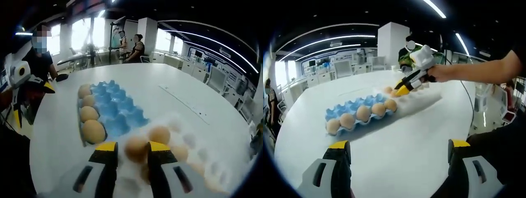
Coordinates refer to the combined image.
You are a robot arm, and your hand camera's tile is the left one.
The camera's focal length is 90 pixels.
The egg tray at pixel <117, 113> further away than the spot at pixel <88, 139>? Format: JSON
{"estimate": true}
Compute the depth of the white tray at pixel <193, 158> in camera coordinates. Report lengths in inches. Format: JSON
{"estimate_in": 4.3}
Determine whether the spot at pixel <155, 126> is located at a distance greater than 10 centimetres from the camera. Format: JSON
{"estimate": true}
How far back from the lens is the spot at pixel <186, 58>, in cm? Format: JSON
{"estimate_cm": 480.3}
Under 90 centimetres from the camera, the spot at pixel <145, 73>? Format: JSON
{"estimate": true}
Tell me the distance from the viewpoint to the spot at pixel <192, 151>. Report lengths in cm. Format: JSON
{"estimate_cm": 12.3}
